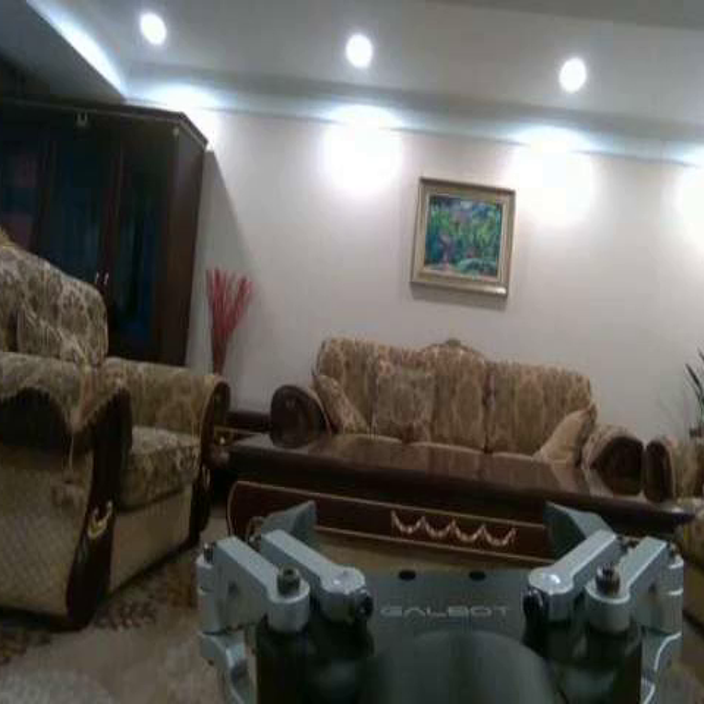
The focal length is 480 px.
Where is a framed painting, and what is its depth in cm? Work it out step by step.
Pixel: (461, 236)
Opposite edges: (414, 232), (510, 242)
Size in pixels = sqrt((510 - 414)**2 + (242 - 232)**2) = 97 px
Real size ~ 76.7 cm
Distance = focal length * real size / size in pixels = 480 * 76.7 / 97 = 379.5 cm
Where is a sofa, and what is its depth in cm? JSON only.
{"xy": [445, 404], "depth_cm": 341.3}
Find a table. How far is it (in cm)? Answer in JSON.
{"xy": [445, 492], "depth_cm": 170.3}
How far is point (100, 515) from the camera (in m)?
1.619
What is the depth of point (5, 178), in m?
3.531
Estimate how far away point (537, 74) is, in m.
3.402
